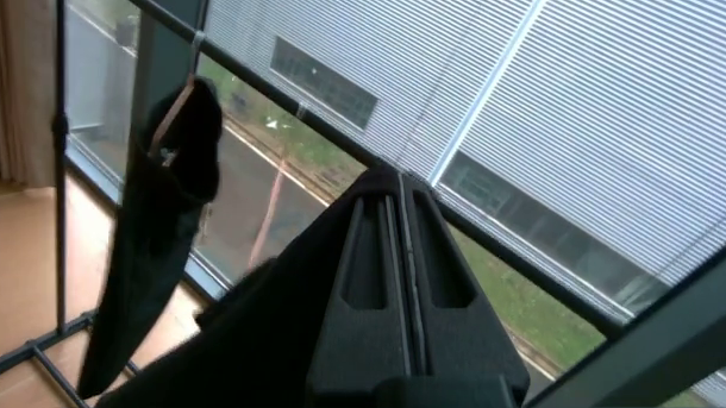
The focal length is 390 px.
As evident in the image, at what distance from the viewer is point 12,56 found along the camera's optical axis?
1370 mm

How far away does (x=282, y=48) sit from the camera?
1125mm

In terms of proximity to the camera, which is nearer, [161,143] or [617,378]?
[161,143]

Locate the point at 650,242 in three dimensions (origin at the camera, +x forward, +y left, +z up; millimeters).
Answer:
(782, -591, -78)

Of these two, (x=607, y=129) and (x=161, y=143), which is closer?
(x=161, y=143)

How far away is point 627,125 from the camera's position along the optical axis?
0.745 m

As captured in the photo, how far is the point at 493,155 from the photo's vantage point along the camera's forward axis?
35.56 inches

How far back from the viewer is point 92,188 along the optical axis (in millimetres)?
1755

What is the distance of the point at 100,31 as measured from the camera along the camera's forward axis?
1.569 meters

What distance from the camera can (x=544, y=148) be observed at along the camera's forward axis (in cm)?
83.9

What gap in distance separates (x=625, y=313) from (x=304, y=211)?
3.039ft

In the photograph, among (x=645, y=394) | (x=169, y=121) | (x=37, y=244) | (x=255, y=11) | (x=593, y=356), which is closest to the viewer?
(x=169, y=121)

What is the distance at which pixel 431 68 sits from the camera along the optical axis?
3.014 feet

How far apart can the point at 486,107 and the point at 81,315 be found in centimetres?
144.5

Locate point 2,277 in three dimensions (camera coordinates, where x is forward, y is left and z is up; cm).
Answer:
(131.7, 124.8, -25.6)

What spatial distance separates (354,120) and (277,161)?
1.118ft

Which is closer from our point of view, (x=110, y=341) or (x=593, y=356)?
(x=110, y=341)

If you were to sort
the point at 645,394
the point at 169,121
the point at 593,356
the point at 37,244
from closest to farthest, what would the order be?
the point at 169,121
the point at 645,394
the point at 593,356
the point at 37,244

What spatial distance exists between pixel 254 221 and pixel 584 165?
1094 millimetres

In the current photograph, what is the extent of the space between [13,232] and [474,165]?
170.5 cm

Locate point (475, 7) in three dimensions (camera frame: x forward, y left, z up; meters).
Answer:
(0.826, -0.243, 0.424)

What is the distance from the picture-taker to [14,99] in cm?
146.1

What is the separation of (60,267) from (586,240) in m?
1.373
